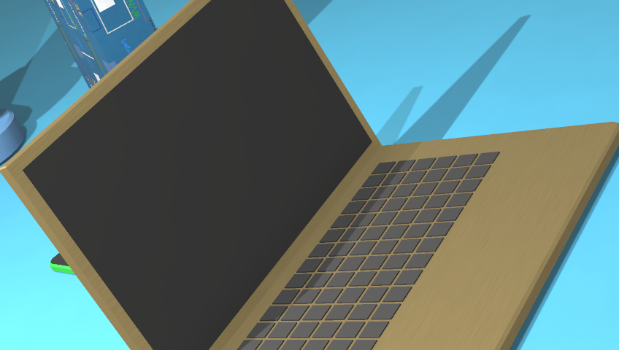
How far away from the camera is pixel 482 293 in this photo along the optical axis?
2.767 ft

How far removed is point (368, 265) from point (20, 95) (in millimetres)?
873

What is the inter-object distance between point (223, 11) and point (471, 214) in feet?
0.805

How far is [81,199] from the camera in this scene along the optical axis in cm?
84.8

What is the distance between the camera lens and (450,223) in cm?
93.6

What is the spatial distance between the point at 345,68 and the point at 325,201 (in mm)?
318

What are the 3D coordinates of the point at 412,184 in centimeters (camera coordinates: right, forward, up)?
(8.1, 101.4, -0.7)

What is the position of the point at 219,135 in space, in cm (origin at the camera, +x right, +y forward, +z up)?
(-6.7, 95.6, 2.9)

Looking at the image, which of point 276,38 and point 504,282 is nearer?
point 504,282

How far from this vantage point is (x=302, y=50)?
3.443 ft

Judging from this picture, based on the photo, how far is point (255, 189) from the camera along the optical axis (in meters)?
0.972

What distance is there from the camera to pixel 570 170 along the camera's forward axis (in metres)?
0.936

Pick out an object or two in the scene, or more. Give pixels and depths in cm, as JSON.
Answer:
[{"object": "laptop", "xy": [293, 200], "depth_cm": 99.9}]

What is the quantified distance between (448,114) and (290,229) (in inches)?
8.47

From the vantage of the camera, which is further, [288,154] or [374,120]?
[374,120]

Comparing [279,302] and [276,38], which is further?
[276,38]

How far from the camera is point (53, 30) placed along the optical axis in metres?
1.899

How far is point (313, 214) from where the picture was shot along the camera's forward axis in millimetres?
1013
